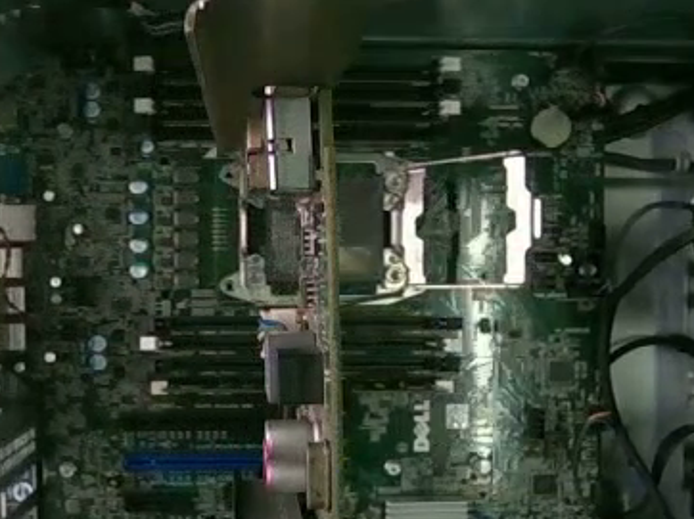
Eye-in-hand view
Camera-to-spot at pixel [675, 449] range?
[A] 30.6in
[B] 110.0in
[C] 58.0in
[D] 16.1in
D
Guess how far the spot at pixel [495, 171] is from the lens.
[A] 3.8in
[B] 7.7in
[C] 31.8in
[D] 15.6in
D
Distance of the motherboard at [112, 240] from the lens?
[A] 45.6in
[B] 21.2in
[C] 31.1in
[D] 14.5in
D
What's the depth to the spot at pixel [190, 372]?
[A] 7.7in
[B] 14.5in
B
Say whether the spot at pixel [25, 477] is located less than 10in from the camera that shot this.
[A] Yes
[B] No
B
distance camera the spot at pixel [392, 460]
[A] 15.0in
[B] 8.1in
A
